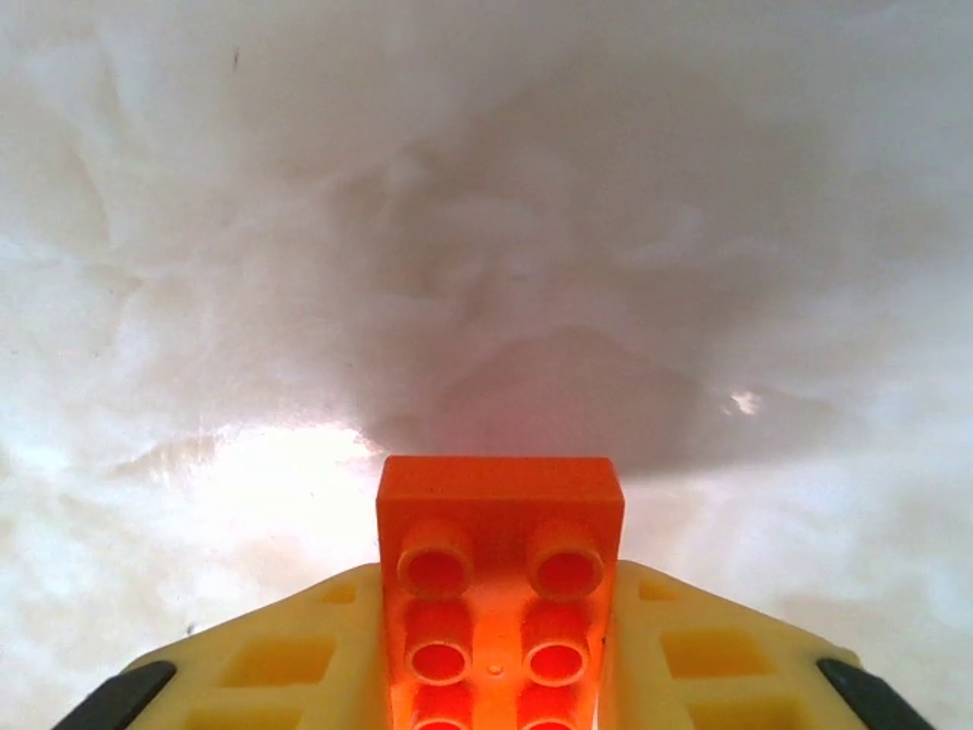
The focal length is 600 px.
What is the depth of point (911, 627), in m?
0.12
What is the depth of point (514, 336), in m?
0.10
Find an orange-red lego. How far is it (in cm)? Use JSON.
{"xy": [497, 546], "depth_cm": 7.9}
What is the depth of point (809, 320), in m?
0.09
